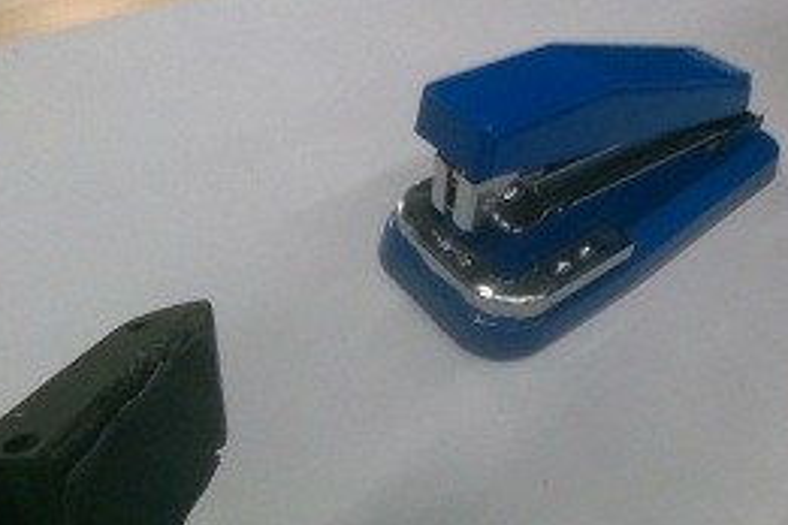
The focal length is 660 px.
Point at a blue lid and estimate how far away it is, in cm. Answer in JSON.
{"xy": [560, 101], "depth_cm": 14.5}
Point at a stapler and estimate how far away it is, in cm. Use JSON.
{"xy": [605, 146], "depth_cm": 16.3}
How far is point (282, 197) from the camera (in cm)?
20.2
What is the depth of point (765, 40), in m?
0.29
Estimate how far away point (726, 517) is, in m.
0.14
